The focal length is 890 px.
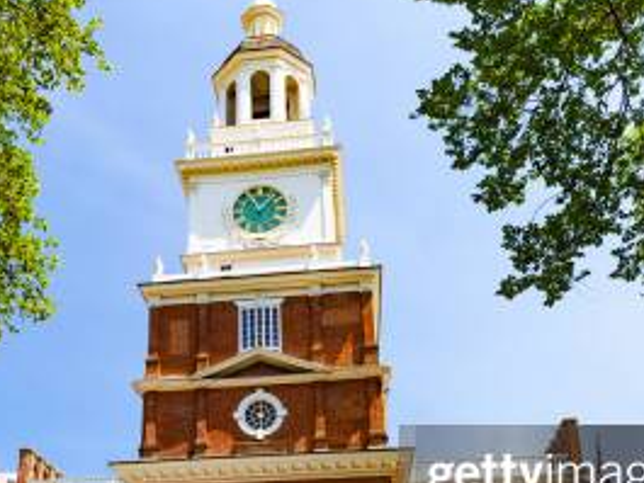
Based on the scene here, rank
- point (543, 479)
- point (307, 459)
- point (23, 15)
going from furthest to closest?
1. point (543, 479)
2. point (307, 459)
3. point (23, 15)

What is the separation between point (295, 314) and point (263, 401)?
3.20 meters

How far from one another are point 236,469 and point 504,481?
32.4ft

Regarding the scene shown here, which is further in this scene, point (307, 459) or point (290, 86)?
point (290, 86)

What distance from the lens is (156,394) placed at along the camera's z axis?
27858 millimetres

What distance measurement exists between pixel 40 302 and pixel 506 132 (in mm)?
8113

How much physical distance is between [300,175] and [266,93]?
5259 mm

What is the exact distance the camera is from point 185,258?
31331 millimetres

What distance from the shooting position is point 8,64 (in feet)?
40.1

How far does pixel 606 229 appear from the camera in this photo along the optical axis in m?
9.47

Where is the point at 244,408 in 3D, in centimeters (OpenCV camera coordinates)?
(-245, 527, 2756)

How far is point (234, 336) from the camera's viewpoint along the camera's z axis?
29127 mm

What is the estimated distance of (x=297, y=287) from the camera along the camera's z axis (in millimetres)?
29399

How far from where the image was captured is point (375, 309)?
3035 centimetres

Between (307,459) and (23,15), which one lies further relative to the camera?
(307,459)

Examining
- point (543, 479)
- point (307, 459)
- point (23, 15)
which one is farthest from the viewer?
point (543, 479)

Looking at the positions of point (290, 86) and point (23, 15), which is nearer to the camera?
point (23, 15)

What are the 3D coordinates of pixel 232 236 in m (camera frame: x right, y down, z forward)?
(-3.22, -0.13, 31.74)

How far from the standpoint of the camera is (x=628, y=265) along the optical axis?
1045cm

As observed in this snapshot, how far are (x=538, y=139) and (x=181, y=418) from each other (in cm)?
2086

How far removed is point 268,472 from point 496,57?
19837 mm

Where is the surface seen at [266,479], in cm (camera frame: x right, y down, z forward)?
(-169, 716, 2624)

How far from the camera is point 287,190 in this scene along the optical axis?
32211 mm
